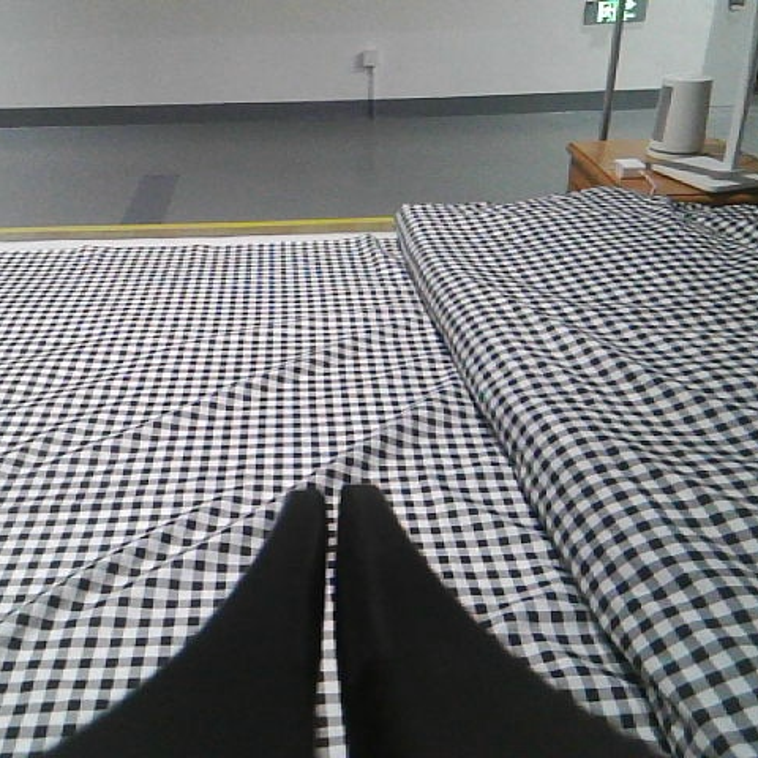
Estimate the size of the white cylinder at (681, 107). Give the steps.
Physical size ≈ 18.2 cm
Edge pixels: (675, 154), (686, 76)
Apparent size = √((686 − 675)² + (154 − 76)²) = 79 px
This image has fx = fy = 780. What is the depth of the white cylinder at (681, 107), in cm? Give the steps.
Depth = focal length × physical size / apparent size = 780 × 18.2 / 79 = 179.7 cm
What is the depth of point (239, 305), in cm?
124.8
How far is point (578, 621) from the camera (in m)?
0.660
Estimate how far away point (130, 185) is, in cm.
372.0
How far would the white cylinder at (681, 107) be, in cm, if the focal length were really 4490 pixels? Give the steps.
Depth = focal length × physical size / apparent size = 4490 × 18.2 / 79 = 1034.4 cm
